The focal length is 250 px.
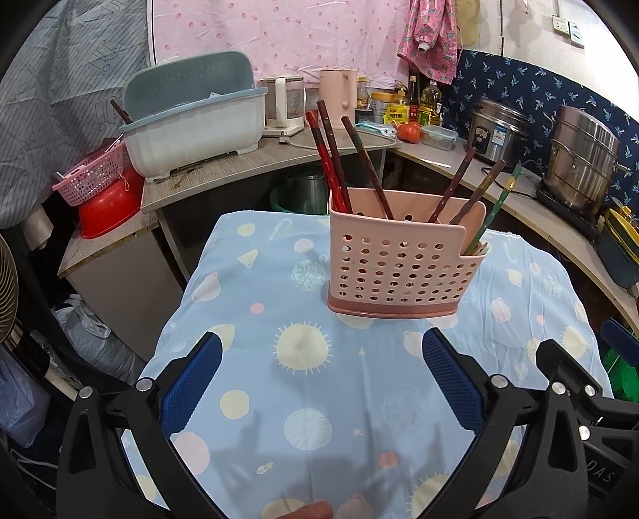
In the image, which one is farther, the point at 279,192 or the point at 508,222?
the point at 279,192

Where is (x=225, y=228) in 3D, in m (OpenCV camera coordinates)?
(-0.181, -0.060, 0.444)

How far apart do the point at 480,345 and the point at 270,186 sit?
2.964ft

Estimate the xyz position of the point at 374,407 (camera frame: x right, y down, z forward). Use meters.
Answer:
(0.057, 0.156, 0.222)

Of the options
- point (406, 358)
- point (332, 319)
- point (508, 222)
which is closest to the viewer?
point (406, 358)

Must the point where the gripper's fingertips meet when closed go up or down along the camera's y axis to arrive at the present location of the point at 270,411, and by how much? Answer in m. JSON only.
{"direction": "down", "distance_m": 0.123}

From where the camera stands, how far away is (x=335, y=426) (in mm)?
208

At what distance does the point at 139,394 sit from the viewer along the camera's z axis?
0.173 feet

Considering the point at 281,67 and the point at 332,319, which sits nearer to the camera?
the point at 332,319

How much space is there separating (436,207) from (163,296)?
2.436ft

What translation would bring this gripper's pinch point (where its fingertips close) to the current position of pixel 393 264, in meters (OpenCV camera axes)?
(0.077, -0.030, 0.121)

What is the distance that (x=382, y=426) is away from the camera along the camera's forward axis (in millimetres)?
205

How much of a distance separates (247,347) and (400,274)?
196mm

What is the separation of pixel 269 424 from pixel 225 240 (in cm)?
31.5

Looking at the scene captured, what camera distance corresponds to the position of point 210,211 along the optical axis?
0.873m

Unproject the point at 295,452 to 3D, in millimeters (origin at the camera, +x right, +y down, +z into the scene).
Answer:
(-24, 190, 185)

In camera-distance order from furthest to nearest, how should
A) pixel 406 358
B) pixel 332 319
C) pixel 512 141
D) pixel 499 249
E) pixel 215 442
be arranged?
pixel 512 141
pixel 499 249
pixel 332 319
pixel 406 358
pixel 215 442

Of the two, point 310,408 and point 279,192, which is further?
point 279,192

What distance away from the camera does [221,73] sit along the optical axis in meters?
0.566

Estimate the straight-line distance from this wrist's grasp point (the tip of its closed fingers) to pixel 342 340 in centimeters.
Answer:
16.9

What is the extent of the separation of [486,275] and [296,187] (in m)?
0.676

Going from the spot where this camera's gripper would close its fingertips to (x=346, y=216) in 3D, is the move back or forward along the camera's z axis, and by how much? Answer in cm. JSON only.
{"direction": "forward", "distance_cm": 9.3}

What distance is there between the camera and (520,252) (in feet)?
1.223

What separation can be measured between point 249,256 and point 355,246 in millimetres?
190

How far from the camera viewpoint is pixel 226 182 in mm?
516

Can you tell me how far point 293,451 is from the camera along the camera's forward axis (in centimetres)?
18.6

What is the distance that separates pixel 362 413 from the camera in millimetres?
217
